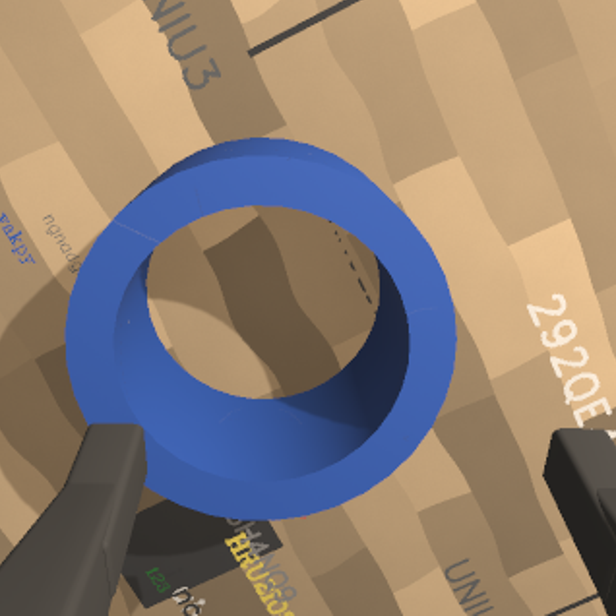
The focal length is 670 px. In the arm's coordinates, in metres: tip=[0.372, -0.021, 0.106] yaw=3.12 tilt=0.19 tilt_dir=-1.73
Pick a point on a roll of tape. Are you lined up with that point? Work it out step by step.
Roll of tape: pixel (279, 434)
Going straight down, the gripper lands at: (305, 253)
Gap right in the picture ~ -0.007 m
Gap up in the picture ~ -0.050 m
Picture right, in the arm's axes = (cos(yaw), sin(yaw)) = (cos(3.12), sin(3.12)) = (-1.000, 0.022)
Picture up, in the arm's axes = (-sin(yaw), cos(yaw)) = (-0.022, -1.000)
Move = gap right * picture right + gap up * picture up = -0.007 * (-1.000, 0.022) + (-0.050) * (-0.022, -1.000) = (0.008, 0.050) m
Goal = tip + move = (0.372, -0.021) + (0.008, 0.050) = (0.380, 0.029) m
Length of the move = sqrt(0.008**2 + 0.050**2) = 0.051 m
Lined up (within 0.02 m)? 0.051 >= 0.02, so no
